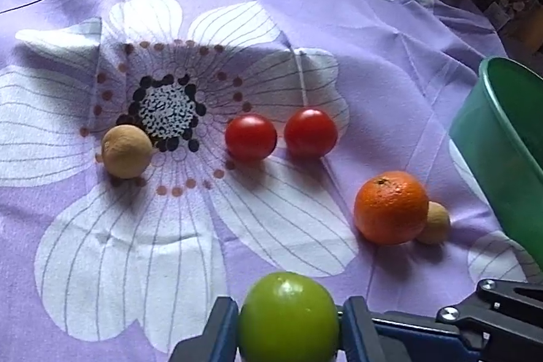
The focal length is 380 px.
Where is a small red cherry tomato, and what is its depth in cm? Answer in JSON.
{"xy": [311, 130], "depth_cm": 21.7}
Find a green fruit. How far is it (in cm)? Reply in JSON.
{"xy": [287, 324], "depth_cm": 10.5}
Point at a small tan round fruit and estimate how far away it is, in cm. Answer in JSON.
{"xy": [127, 150], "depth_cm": 16.8}
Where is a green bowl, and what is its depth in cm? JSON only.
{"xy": [505, 127], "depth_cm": 20.8}
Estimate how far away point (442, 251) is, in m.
0.226
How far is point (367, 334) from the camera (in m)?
0.097
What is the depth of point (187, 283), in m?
0.164
